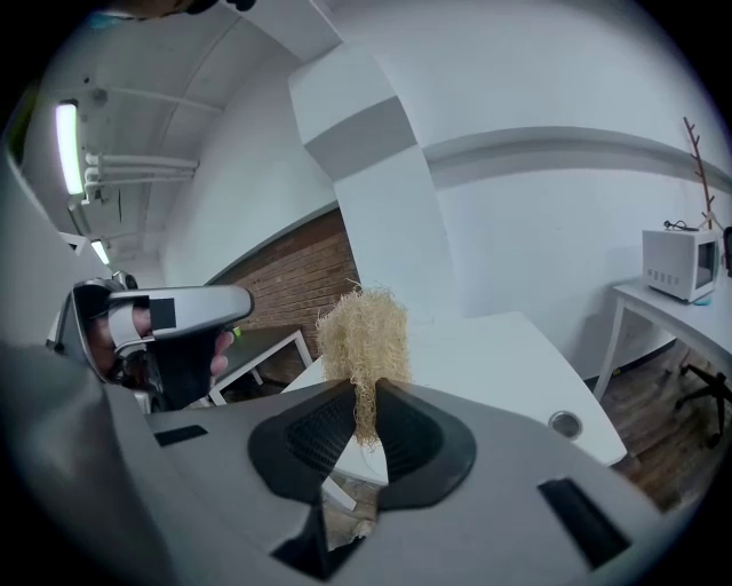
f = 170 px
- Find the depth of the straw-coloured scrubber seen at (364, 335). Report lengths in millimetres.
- Looks like 107 mm.
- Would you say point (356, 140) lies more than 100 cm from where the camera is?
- No
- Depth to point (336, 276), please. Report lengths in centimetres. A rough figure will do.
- Maybe 103 cm.
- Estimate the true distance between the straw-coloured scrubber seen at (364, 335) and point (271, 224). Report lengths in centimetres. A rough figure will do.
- Just about 112 cm.
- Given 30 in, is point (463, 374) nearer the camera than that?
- Yes
